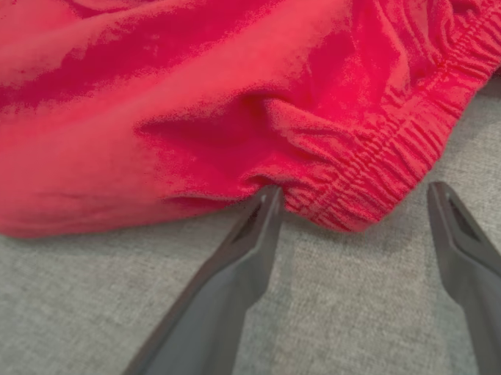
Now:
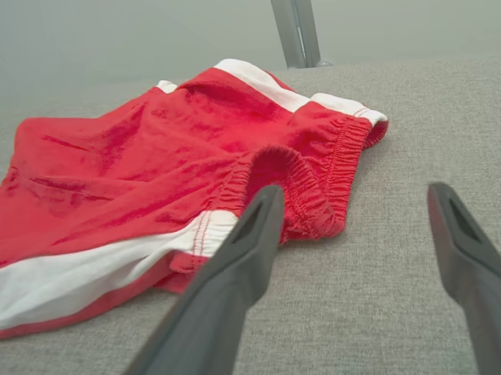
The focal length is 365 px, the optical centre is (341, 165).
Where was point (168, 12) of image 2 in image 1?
out of view
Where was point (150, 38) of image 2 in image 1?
out of view
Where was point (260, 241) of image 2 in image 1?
on the gripper
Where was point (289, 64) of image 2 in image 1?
out of view
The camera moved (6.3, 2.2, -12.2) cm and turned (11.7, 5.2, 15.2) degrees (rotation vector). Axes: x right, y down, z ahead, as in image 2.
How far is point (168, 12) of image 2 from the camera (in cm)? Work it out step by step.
Match in image 1: out of view, so can't triangulate
Depth by eye ≈ 68.5 cm
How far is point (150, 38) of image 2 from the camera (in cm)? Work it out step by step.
Match in image 1: out of view, so can't triangulate
Depth by eye ≈ 72.1 cm
